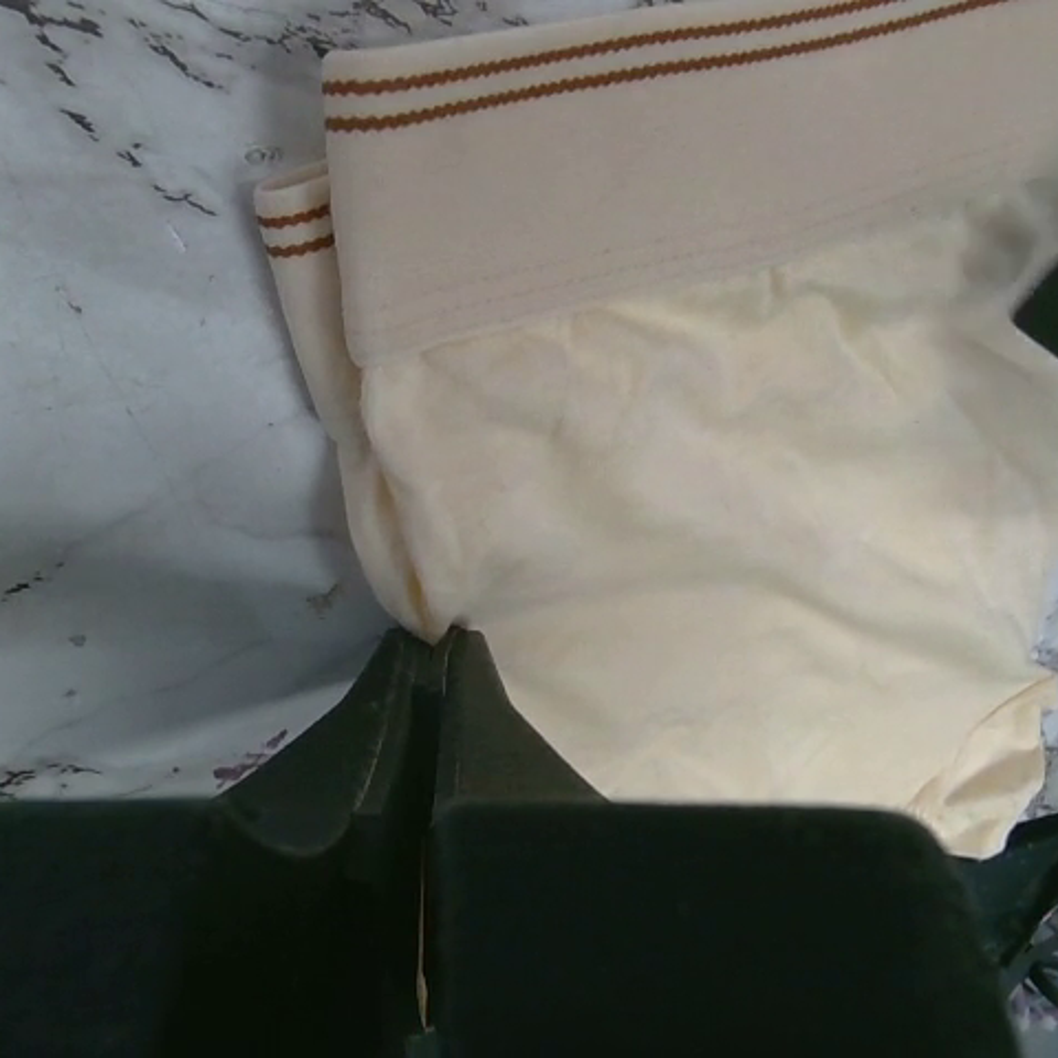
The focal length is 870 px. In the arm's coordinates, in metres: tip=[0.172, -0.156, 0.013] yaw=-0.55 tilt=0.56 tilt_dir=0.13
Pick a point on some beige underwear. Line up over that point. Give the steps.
Beige underwear: pixel (686, 406)
Going straight down, the gripper lands at: (430, 639)
Error right in the picture ~ 0.047 m
Error up in the picture ~ 0.037 m
Picture right, in the arm's axes = (cos(yaw), sin(yaw)) = (cos(-0.55), sin(-0.55)) = (0.853, -0.523)
Picture up, in the arm's axes = (-sin(yaw), cos(yaw)) = (0.523, 0.853)
Move = error right * picture right + error up * picture up = 0.047 * (0.853, -0.523) + 0.037 * (0.523, 0.853) = (0.059, 0.007) m
New position = tip + move = (0.172, -0.156) + (0.059, 0.007) = (0.231, -0.149) m
Distance to move = sqrt(0.059**2 + 0.007**2) = 0.059 m
Lined up already (within 0.02 m)? 0.059 >= 0.02, so no
